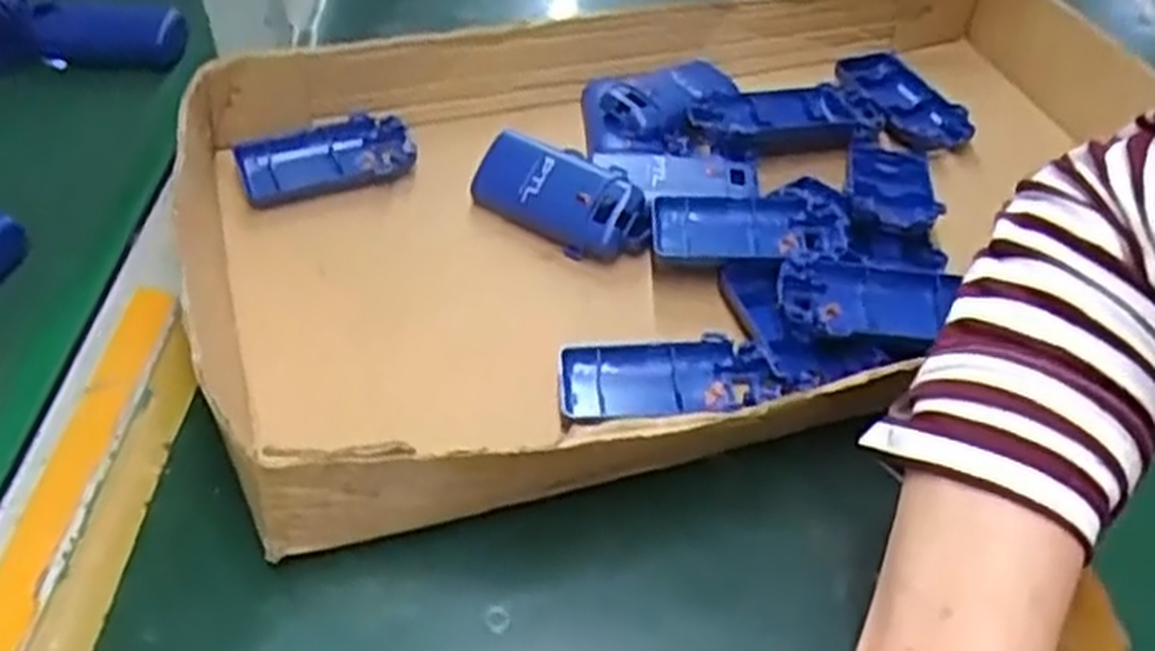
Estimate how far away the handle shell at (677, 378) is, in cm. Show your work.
Edges: (558, 407), (796, 384)
Actual size: about 10.6 cm
Apparent size = sqrt((796 - 558)^2 + (407 - 384)^2) = 239 px
Focal length: about 990 px
Depth = focal length * actual size / apparent size = 990 * 10.6 / 239 = 43.9 cm
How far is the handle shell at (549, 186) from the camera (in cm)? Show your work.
Edges: (482, 157), (647, 240)
Actual size: about 9.6 cm
Apparent size = sqrt((647 - 482)^2 + (240 - 157)^2) = 185 px
Depth = focal length * actual size / apparent size = 990 * 9.6 / 185 = 51.4 cm
